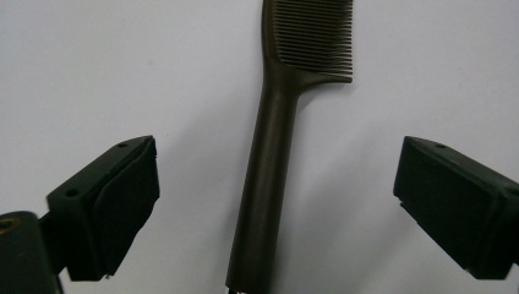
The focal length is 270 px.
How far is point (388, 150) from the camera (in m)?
0.131
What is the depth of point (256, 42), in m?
0.156
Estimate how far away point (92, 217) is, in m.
0.063
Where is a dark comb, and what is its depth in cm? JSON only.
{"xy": [312, 21], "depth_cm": 14.9}
